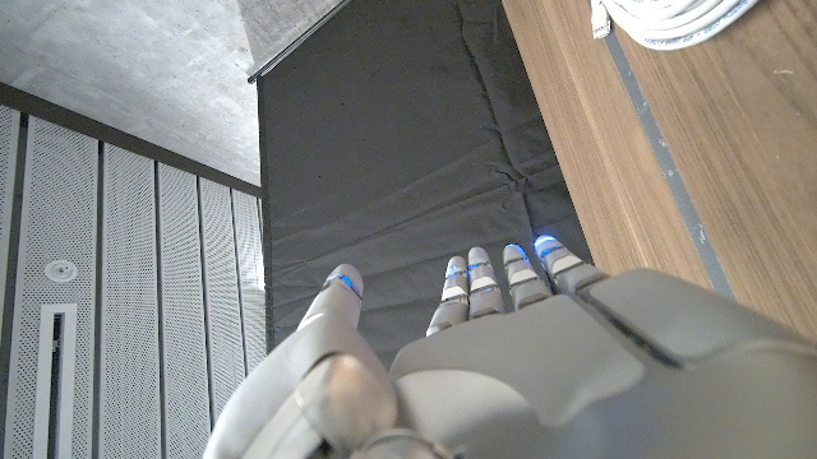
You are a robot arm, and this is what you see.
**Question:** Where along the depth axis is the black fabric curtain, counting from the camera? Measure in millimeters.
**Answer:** 773

